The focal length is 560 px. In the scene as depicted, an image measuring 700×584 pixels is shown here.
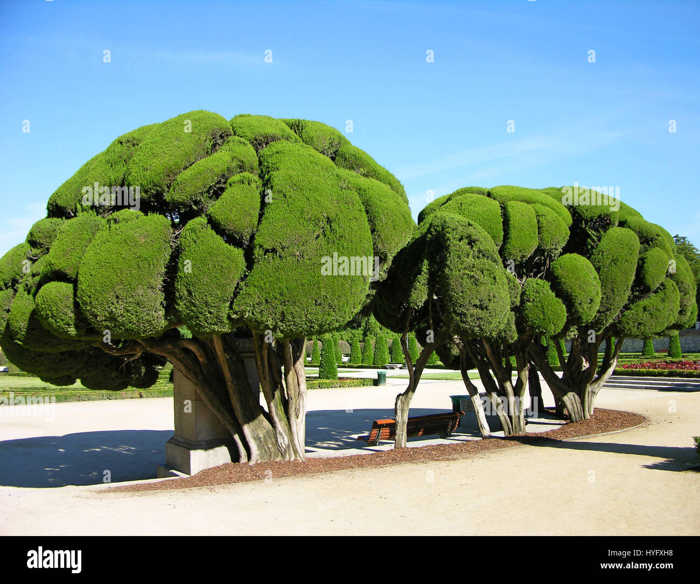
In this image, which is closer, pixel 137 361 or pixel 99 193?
pixel 99 193

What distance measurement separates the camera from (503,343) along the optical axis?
42.3 ft

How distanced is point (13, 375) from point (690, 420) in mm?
37583

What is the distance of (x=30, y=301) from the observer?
8.52 metres

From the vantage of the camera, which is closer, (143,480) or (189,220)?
(189,220)

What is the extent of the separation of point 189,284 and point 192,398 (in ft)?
10.9

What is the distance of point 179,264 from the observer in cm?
784

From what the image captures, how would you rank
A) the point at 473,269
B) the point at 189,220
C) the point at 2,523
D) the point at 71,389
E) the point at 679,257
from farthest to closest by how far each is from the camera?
the point at 71,389 → the point at 679,257 → the point at 473,269 → the point at 189,220 → the point at 2,523

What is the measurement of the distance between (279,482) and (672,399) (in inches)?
699

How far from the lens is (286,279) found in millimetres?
7910

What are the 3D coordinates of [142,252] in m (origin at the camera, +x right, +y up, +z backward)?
(-2.84, 0.54, -7.68)

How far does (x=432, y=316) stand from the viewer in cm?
1166

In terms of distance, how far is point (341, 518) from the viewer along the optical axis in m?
6.66

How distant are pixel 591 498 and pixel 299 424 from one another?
5.07 m

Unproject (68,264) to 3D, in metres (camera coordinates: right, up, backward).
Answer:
(-3.98, 0.39, -7.89)

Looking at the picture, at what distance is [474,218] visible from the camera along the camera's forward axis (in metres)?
11.5

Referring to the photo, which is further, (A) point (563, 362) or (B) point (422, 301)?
(A) point (563, 362)

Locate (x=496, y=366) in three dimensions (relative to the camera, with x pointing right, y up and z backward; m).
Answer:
(3.50, -1.77, -13.33)

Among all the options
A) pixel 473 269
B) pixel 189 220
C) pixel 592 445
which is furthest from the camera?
pixel 592 445

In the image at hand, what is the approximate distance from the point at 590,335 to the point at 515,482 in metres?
6.90

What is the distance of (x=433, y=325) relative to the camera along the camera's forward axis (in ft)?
40.7

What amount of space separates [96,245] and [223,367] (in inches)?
120

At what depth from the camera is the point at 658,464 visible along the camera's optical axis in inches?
377
